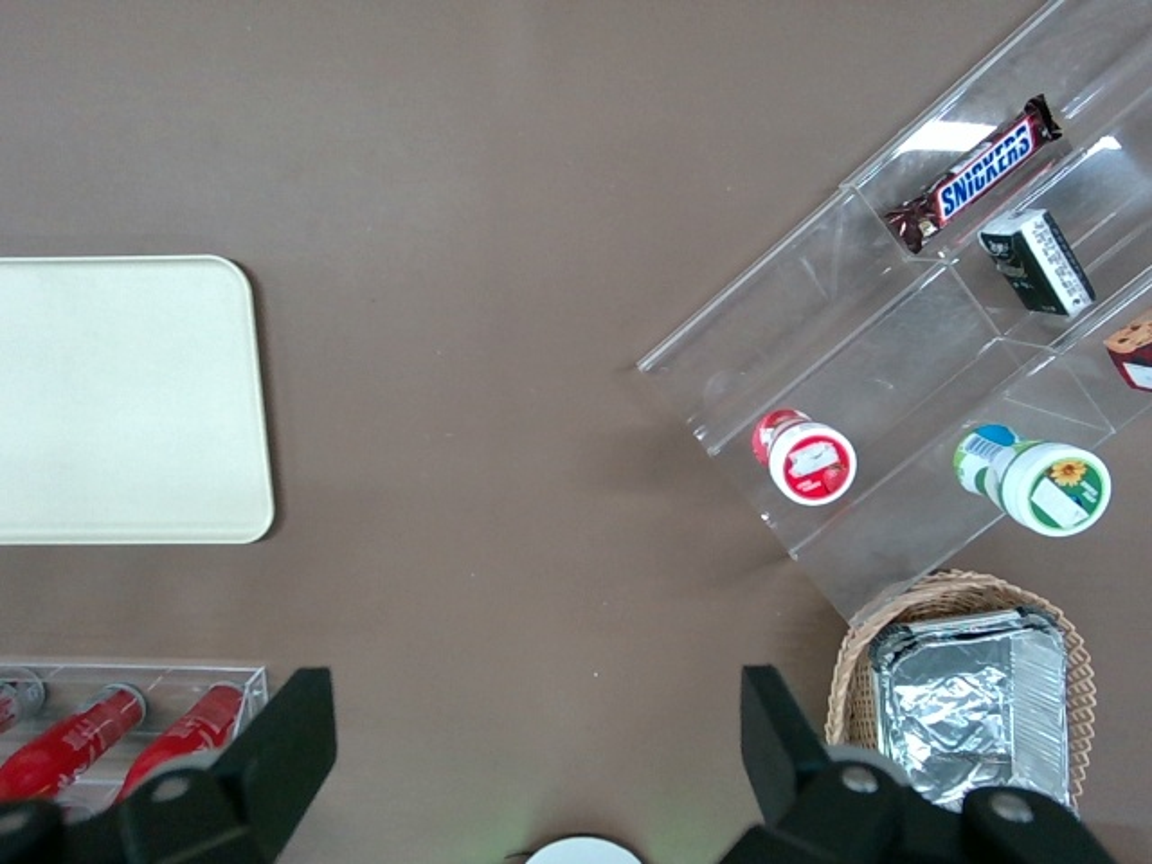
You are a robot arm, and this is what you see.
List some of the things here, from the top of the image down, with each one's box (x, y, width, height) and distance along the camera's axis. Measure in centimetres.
clear plastic tray: [639, 0, 513, 619]; 60.4 cm
red and white container: [752, 409, 105, 97]; 41.9 cm
wicker basket: [826, 571, 270, 230]; 62.7 cm

